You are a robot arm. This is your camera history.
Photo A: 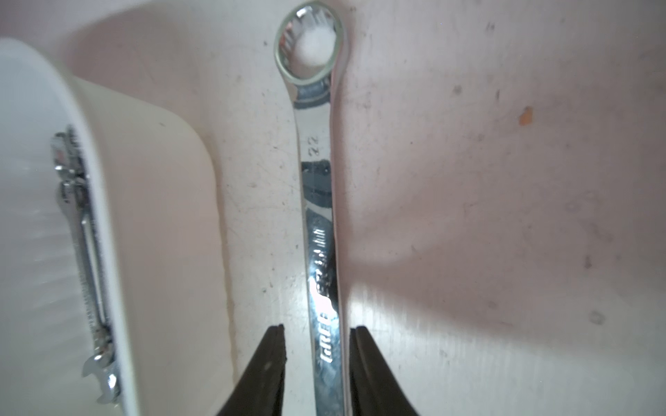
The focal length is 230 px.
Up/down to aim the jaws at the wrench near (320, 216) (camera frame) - Up.
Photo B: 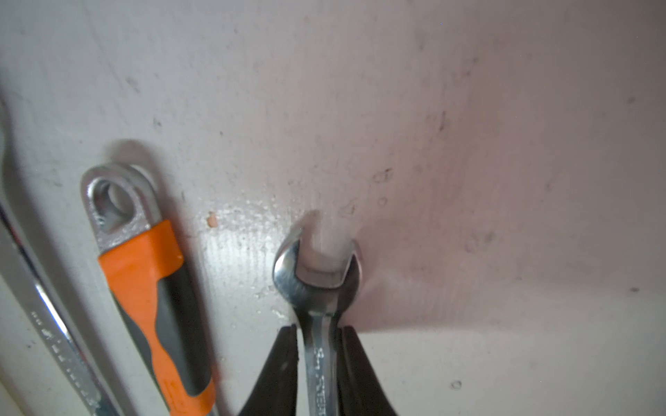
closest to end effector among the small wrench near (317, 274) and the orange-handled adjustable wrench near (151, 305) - The small wrench.
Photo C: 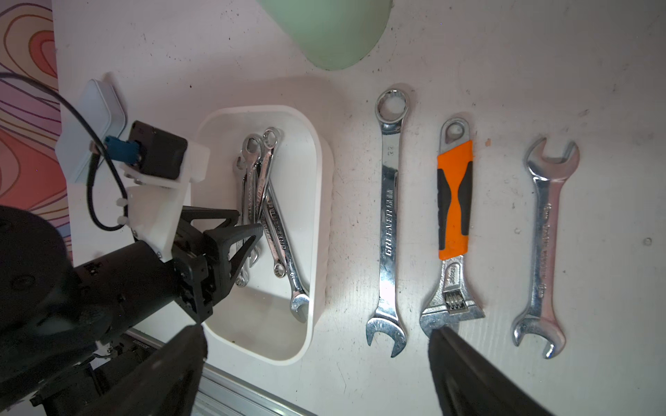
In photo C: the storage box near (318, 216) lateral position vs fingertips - Left 0.7 centimeters.
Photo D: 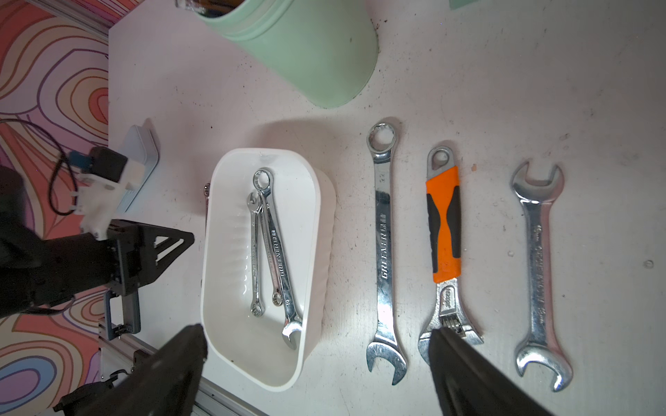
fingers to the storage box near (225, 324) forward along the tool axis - 15.8 centimeters.
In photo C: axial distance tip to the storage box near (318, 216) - 12.6 centimeters.
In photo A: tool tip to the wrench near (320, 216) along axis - 4.0 centimeters.
